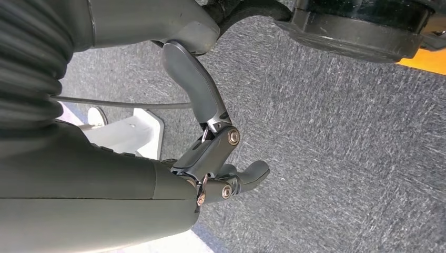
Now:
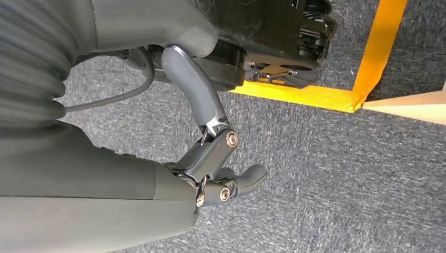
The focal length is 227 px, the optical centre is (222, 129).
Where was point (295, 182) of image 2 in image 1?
[392, 159]
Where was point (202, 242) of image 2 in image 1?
[272, 195]
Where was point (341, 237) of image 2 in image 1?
[436, 229]
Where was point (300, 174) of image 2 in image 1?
[401, 152]
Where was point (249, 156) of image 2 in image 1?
[340, 122]
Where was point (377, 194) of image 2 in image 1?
out of view
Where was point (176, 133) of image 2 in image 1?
[263, 87]
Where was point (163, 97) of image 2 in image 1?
[254, 48]
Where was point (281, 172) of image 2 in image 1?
[376, 146]
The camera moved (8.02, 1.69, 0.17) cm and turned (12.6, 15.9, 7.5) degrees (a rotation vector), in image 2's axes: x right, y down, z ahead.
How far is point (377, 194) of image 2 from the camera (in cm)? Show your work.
In image 1: out of view, so can't triangulate
Depth by eye ~ 65.2 cm
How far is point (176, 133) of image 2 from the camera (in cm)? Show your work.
In image 1: (263, 87)
Lens distortion: small
Without the rotation = (263, 87) rotated by (-12.6, -15.9, -7.5) degrees = (197, 137)
Shift in x = 197 - 176 = 21 px
Pixels from centre = 197 - 222 = -25 px
Depth = (focal length * move right - pixels from centre * move ahead) / shift = (227 * 8.02 - (-25) * 0.17) / 21 = (1820.54 - (-4.25)) / 21 = 1824.79 / 21 = 86.9 cm
